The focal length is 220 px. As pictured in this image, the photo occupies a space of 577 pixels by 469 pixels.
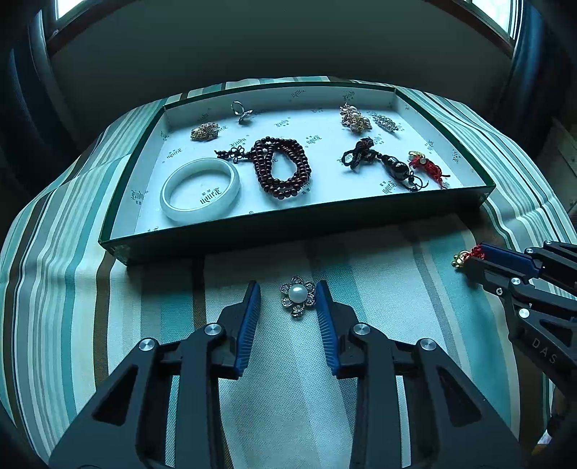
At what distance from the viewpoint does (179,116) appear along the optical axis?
9.19 inches

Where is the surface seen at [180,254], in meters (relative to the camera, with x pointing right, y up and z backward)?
(-0.071, -0.013, -0.133)

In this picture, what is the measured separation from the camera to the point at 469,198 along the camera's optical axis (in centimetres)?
14.4

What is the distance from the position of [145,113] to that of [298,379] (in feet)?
1.611

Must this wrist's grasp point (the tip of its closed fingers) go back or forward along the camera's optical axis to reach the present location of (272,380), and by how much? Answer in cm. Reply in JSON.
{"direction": "back", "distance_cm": 3.1}

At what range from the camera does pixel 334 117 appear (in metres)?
0.244

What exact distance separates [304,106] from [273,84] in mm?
52

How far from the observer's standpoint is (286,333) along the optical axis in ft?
0.376

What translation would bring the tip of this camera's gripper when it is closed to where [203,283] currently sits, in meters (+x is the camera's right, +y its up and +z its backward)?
(-0.053, 0.004, 0.000)

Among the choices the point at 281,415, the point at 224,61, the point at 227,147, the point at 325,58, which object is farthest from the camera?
the point at 325,58

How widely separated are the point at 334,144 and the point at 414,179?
8.8 cm

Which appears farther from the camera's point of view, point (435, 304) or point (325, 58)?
point (325, 58)

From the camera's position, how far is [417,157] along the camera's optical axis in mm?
188

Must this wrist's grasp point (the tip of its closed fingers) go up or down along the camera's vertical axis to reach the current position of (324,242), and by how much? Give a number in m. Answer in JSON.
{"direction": "up", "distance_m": 0.029}

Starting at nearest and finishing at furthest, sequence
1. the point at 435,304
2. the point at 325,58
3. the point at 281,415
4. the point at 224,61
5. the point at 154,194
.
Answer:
the point at 281,415
the point at 435,304
the point at 154,194
the point at 224,61
the point at 325,58

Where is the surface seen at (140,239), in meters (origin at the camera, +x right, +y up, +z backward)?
(-0.088, -0.003, -0.111)

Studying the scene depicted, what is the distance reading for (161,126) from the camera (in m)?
0.217

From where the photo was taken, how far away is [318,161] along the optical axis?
193mm

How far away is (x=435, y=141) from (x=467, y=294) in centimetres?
18.7

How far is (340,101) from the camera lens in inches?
10.28

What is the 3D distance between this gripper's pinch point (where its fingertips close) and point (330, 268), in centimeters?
3.0

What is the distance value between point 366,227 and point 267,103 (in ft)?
0.680

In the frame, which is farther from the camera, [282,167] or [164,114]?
[164,114]

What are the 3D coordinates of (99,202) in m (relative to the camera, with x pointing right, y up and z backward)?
(-0.204, 0.034, -0.174)

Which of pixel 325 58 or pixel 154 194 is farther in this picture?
pixel 325 58

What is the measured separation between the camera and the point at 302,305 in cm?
12.1

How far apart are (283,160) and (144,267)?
0.485 ft
